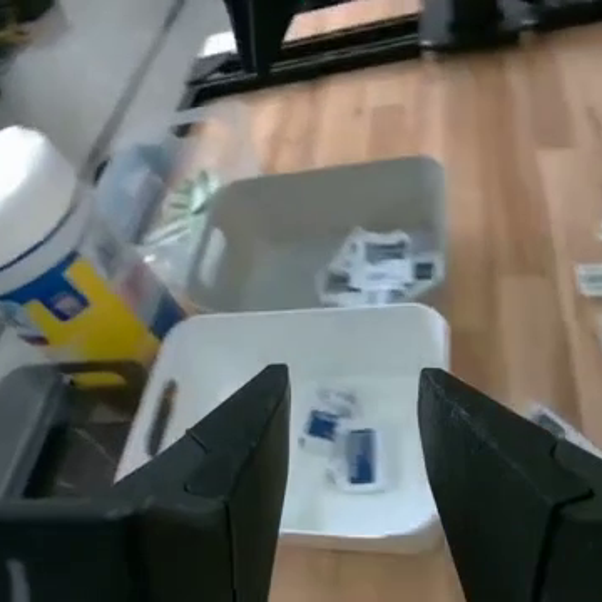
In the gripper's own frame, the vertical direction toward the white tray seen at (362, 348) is down.
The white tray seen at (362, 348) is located 27.1 centimetres from the end effector's fingertips.
